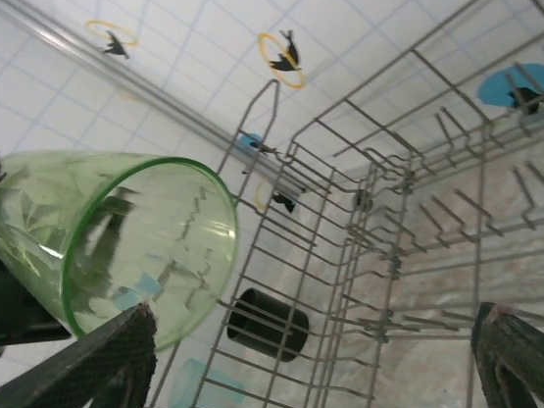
[request] Distance between end-effector fingertips and the dish rack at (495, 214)? Report lengths in cm.
[reply] 37.0 centimeters.
[request] Please report the left/right offset of the green tumbler from the gripper. Report lengths in cm.
[reply] 11.2 centimeters left.
[request] How far in front of the tool tip does the green tumbler sit along the tool axis, ignoring sideways offset? Report lengths in cm.
[reply] 10.1 centimeters.
